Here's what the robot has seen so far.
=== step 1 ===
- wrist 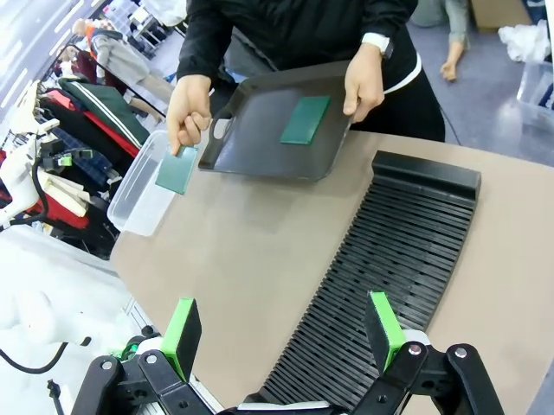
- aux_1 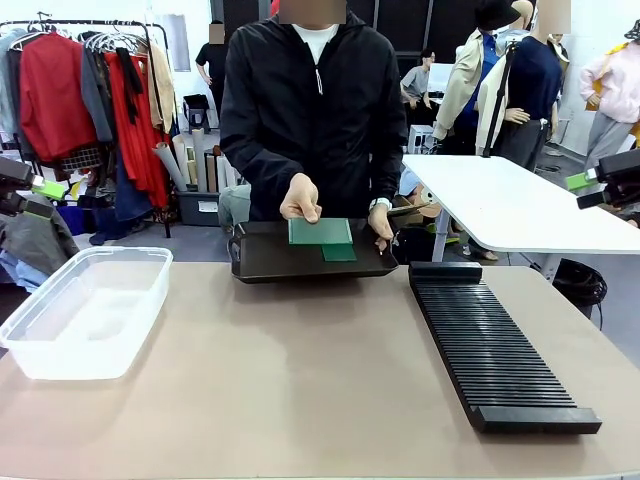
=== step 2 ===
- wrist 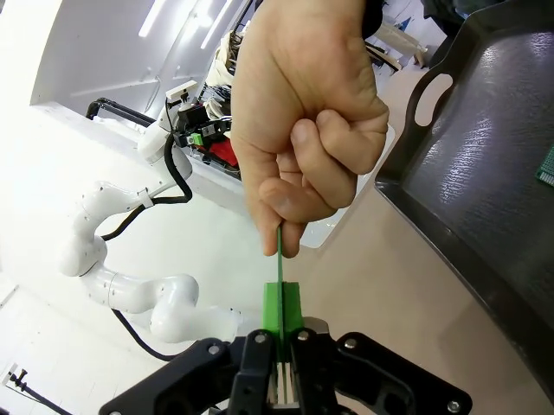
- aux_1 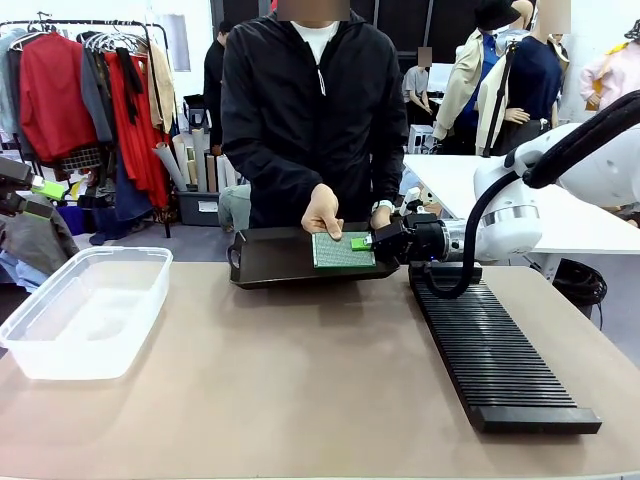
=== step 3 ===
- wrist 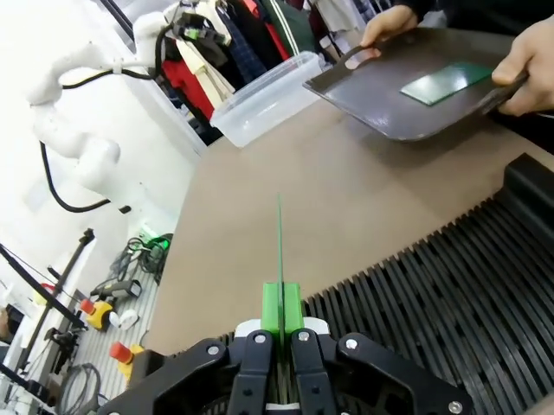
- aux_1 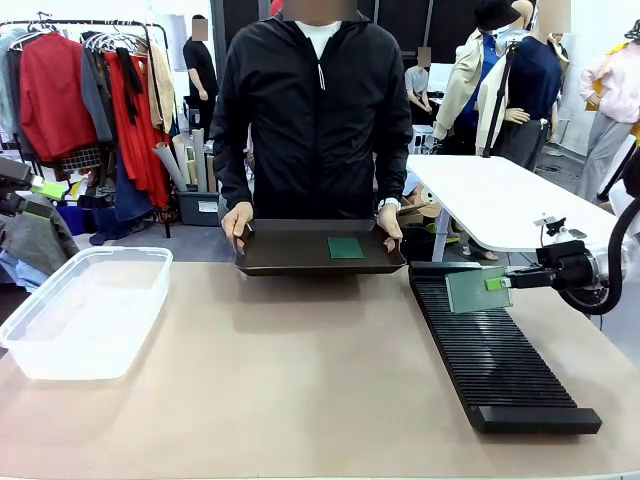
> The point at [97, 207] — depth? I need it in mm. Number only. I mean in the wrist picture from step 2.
761
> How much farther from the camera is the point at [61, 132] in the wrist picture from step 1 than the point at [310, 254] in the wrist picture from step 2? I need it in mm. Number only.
829
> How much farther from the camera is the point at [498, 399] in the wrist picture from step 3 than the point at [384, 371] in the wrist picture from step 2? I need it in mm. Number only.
47
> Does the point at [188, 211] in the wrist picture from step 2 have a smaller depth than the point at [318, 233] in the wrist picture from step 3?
no
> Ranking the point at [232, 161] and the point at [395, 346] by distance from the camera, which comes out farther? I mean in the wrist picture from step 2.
point at [232, 161]
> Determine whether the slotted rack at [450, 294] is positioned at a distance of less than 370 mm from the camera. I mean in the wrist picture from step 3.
yes
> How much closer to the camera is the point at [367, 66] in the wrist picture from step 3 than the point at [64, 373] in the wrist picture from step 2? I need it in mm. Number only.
1630
